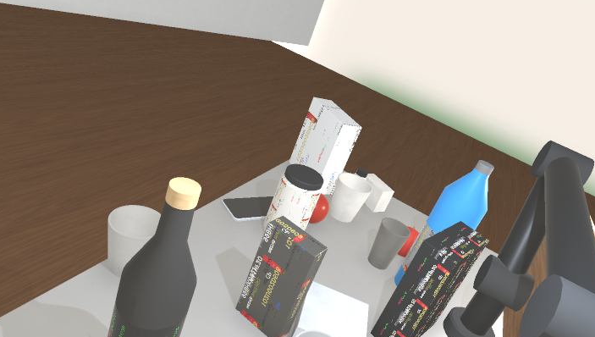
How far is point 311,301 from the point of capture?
0.724m

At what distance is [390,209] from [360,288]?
39.7cm

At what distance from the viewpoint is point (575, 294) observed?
379 millimetres

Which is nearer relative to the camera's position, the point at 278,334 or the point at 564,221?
the point at 564,221

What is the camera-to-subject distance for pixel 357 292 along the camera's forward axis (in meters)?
0.855

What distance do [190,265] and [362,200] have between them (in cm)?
64.1

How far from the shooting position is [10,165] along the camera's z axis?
1.809 m

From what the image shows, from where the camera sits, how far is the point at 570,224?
0.530 meters

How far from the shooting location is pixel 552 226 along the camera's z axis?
0.551 m

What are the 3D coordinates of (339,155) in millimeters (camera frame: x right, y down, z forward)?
(108, -33, 1111)

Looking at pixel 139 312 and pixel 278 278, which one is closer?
pixel 139 312

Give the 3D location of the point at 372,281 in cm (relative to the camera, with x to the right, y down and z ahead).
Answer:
(15.6, 23.4, 90.3)

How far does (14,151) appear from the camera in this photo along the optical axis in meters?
1.900

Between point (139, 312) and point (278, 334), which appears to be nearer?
point (139, 312)

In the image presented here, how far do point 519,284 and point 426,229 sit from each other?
190mm

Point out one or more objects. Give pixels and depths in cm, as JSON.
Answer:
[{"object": "phone", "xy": [247, 207], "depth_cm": 96.9}, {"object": "box", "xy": [326, 141], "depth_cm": 111.5}]

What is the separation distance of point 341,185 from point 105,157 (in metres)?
1.459

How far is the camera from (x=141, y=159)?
2.178 meters
